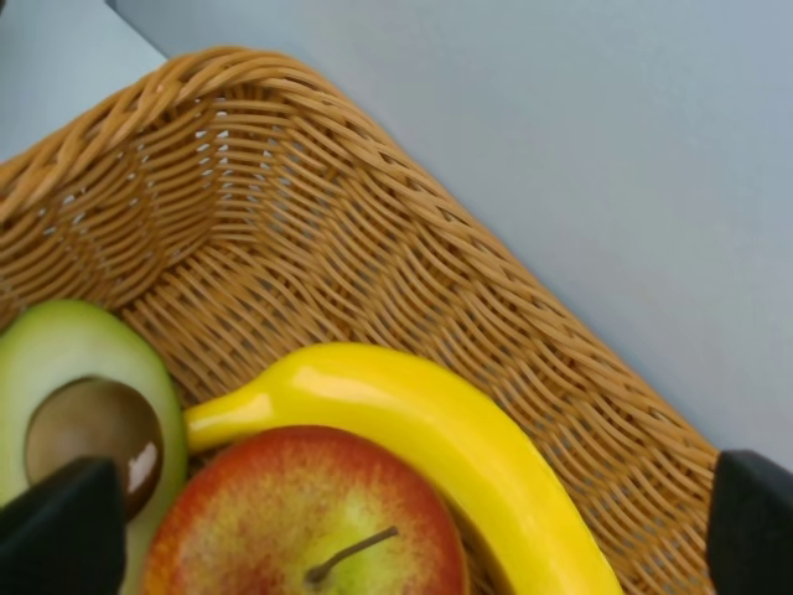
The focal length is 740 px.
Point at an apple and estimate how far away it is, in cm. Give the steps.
Position in the image: (304, 508)
Endpoints: (170, 510), (447, 510)
Size in pixels = 447 − 170 = 277 px
Real size ≈ 6.5 cm
Distance from the camera = focal length × real size ÷ size in pixels = 740 × 6.5 ÷ 277 = 17.4 cm
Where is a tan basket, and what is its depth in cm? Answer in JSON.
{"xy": [227, 205], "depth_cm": 24.4}
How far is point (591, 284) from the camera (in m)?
0.226
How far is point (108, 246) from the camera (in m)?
0.216
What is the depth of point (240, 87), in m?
0.217
